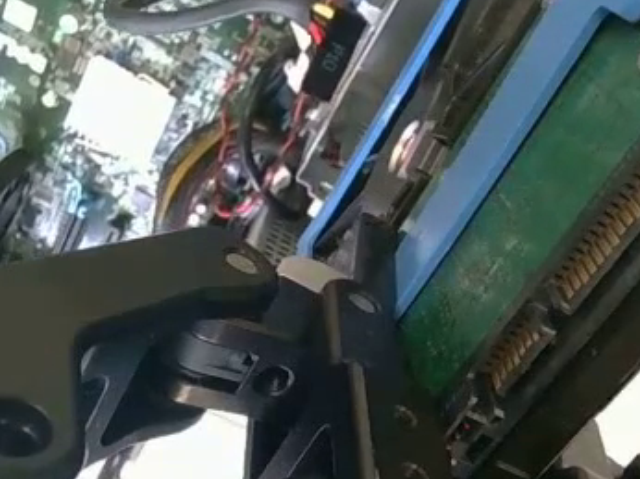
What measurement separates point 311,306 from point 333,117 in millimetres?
153

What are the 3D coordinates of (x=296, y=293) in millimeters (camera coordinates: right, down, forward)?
(-3, 9, 117)

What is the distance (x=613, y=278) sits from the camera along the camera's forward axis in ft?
0.304

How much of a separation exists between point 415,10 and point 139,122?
8.08 inches

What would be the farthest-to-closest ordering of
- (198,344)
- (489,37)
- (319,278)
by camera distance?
(489,37) → (319,278) → (198,344)

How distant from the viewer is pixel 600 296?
0.094 m

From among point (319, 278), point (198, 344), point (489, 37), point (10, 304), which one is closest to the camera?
point (10, 304)

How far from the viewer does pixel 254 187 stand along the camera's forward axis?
35.1 cm

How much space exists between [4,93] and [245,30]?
0.133m

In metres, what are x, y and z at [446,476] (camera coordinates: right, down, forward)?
(0.015, 0.028, 0.082)

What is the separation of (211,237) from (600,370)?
6.0 centimetres

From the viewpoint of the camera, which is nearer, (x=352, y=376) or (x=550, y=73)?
(x=352, y=376)

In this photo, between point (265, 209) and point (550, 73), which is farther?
point (265, 209)

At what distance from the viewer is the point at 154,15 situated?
205mm

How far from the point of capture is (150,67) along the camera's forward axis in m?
0.393

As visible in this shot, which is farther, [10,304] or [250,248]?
[250,248]

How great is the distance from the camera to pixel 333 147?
26.1 cm

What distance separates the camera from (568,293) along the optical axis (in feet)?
0.319

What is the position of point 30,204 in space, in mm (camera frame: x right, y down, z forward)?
(-162, -19, 435)

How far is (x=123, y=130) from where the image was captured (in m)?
0.406

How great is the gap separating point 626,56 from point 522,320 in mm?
40

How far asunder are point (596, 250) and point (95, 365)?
67 millimetres

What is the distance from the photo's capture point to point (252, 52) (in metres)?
0.385
